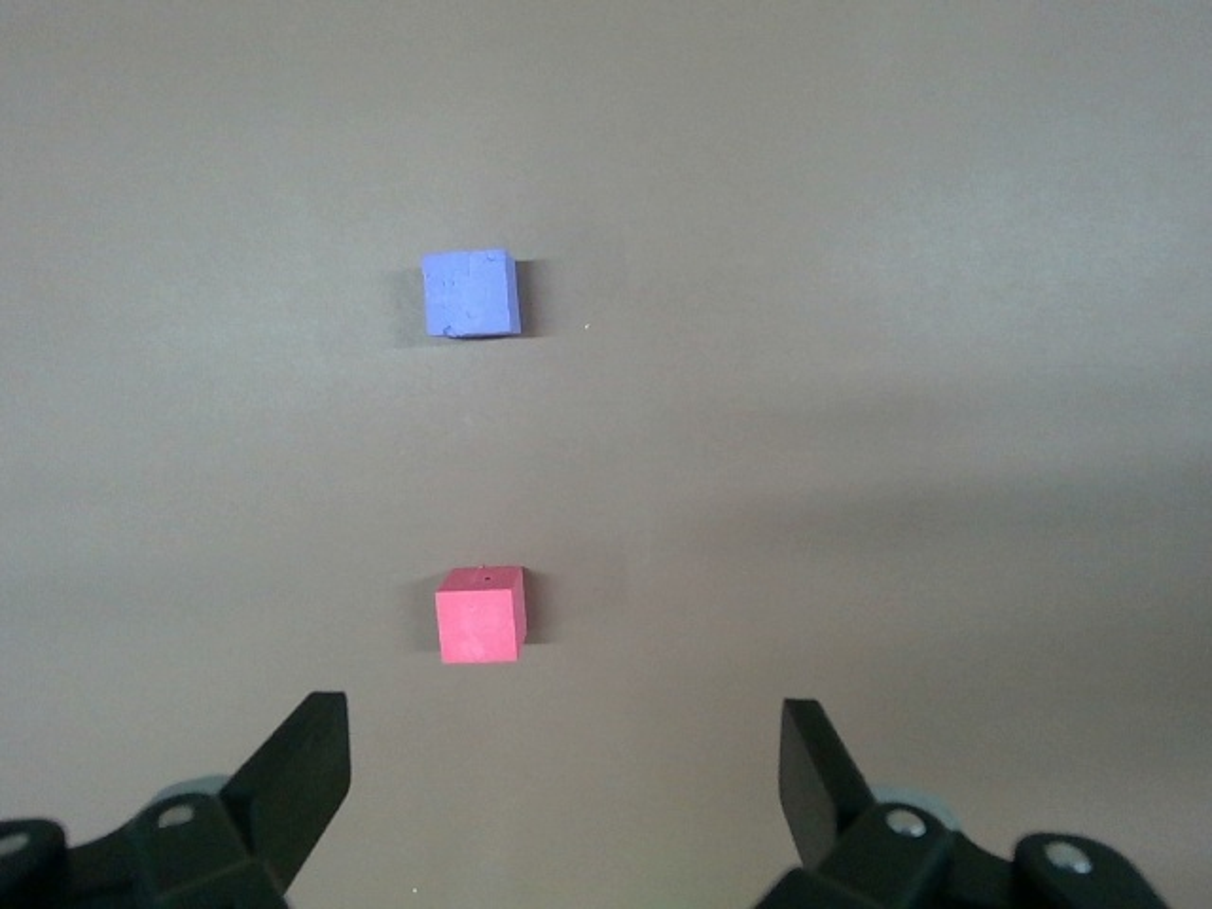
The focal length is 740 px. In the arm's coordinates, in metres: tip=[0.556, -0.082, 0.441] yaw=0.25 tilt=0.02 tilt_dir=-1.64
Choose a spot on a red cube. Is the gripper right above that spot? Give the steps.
Red cube: at (478, 620)
Spot straight below the gripper: (603, 478)
Error right in the image ≈ -0.099 m
Error up in the image ≈ -0.102 m
Image right, in the arm's axes = (cos(yaw), sin(yaw)) = (cos(0.25), sin(0.25)) = (0.969, 0.247)
Image up, in the arm's axes = (-sin(yaw), cos(yaw)) = (-0.247, 0.969)
Move = error right × image right + error up × image up = -0.099 × (0.969, 0.247) + (-0.102) × (-0.247, 0.969) = (-0.071, -0.123) m
Target = tip + move = (0.556, -0.082) + (-0.071, -0.123) = (0.485, -0.205) m
Distance to move = √((-0.071)² + (-0.123)²) = 0.142 m
Lined up (within 0.02 m)? 0.142 ≥ 0.02, so no
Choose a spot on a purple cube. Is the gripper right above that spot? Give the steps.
Purple cube: at (470, 294)
Spot straight below the gripper: (603, 478)
Error right in the image ≈ -0.093 m
Error up in the image ≈ 0.145 m
Image right, in the arm's axes = (cos(yaw), sin(yaw)) = (cos(0.25), sin(0.25)) = (0.969, 0.247)
Image up, in the arm's axes = (-sin(yaw), cos(yaw)) = (-0.247, 0.969)
Move = error right × image right + error up × image up = -0.093 × (0.969, 0.247) + 0.145 × (-0.247, 0.969) = (-0.126, 0.118) m
Target = tip + move = (0.556, -0.082) + (-0.126, 0.118) = (0.430, 0.036) m
Distance to move = √((-0.126)² + 0.118²) = 0.173 m
Lined up (within 0.02 m)? 0.173 ≥ 0.02, so no
